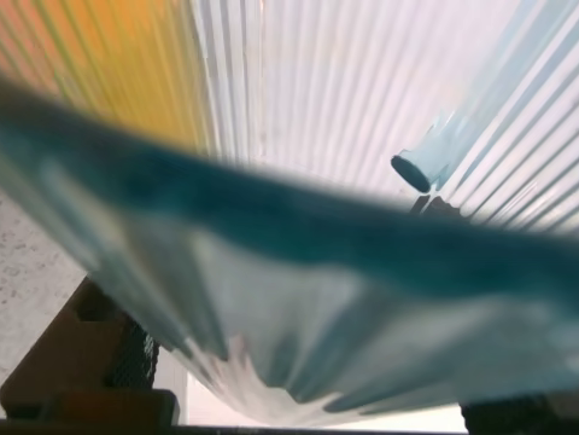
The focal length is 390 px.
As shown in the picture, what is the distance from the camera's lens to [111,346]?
0.234 feet

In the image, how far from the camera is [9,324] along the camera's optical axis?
0.686ft

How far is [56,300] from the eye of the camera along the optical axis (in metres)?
0.246

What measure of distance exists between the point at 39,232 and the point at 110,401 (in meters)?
0.188

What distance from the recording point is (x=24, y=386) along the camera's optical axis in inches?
2.41

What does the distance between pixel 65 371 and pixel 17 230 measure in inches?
6.49

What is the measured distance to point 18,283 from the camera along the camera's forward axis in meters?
0.206

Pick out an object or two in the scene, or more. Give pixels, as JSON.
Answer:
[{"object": "cup", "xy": [364, 207]}]

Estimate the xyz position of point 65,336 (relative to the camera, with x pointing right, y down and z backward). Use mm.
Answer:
(-42, 23, -71)

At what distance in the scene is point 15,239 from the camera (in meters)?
0.194

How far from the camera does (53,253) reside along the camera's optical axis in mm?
229

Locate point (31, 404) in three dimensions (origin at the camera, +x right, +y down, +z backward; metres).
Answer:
(-0.041, 0.030, -0.059)

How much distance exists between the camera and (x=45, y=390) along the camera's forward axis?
0.199 ft
